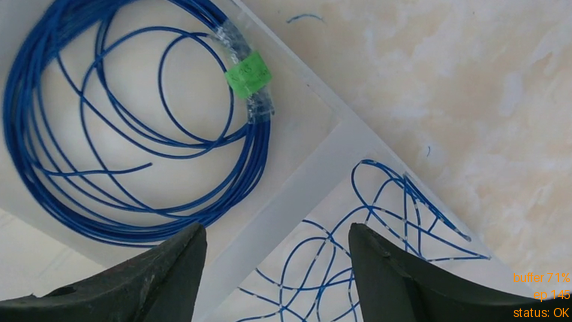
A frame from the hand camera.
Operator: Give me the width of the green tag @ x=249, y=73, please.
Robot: 19 mm
